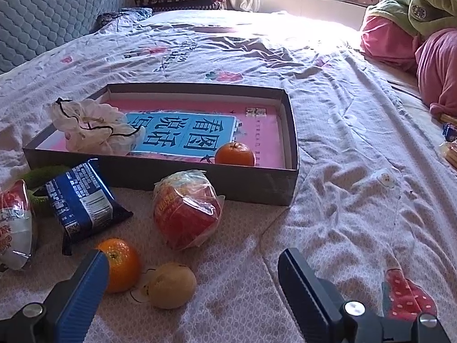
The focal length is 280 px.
Suppose the wrist-camera picture is spun 180 degrees. Of the red bagged snack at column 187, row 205 or the orange at column 124, row 259, which ends up closer to the image's top?
the orange
If arms enter from the left and right edges of the photo and the nearer arm always does the grasp, should the left arm take the blue snack packet at column 84, row 205?
yes
After releasing the blue snack packet at column 84, row 205, which way in the camera image should the wrist move to get to the red bagged snack, right or left?
right
